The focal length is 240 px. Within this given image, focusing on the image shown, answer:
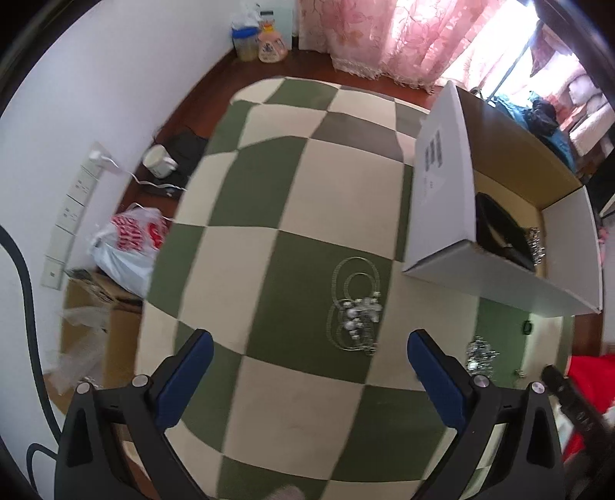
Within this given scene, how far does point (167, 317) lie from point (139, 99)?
0.816 metres

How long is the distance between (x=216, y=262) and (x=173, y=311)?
61 millimetres

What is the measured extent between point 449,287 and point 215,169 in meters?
0.223

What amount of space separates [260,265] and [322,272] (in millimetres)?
39

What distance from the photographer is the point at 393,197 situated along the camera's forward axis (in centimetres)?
15.4

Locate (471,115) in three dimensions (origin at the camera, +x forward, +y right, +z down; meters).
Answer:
(0.116, 0.118, -0.106)

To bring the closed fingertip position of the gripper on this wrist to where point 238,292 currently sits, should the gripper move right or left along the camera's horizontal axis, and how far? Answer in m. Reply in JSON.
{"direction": "left", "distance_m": 0.045}

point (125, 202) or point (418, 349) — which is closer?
point (418, 349)

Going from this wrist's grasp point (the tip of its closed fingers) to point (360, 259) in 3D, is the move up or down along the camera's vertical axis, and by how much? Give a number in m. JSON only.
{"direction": "up", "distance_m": 0.036}

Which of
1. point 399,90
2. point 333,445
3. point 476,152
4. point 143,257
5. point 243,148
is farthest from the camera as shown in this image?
point 399,90

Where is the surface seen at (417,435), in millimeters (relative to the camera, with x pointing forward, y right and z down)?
(118, 75, 120)

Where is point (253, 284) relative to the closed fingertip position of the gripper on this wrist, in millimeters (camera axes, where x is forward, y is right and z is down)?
(13, -34, -21)

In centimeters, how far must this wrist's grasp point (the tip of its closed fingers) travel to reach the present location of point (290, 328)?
1.3

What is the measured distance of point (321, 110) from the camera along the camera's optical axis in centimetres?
21.2

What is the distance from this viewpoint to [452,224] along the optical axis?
0.288 feet

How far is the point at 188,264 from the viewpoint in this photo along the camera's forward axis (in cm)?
17.5

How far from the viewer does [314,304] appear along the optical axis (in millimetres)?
138

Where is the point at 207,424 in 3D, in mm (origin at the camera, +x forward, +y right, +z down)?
(125, -71, 114)

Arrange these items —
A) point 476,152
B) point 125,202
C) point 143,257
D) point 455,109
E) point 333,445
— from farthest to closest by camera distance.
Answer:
point 125,202, point 143,257, point 476,152, point 333,445, point 455,109

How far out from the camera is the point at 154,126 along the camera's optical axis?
2.084 feet

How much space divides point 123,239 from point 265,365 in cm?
53.5

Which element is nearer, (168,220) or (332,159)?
(332,159)

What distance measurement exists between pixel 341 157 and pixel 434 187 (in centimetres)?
7.4

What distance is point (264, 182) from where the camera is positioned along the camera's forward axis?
166 millimetres

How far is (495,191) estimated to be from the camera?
0.160 metres

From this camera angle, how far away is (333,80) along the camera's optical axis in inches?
32.77

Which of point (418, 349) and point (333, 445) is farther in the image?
point (333, 445)
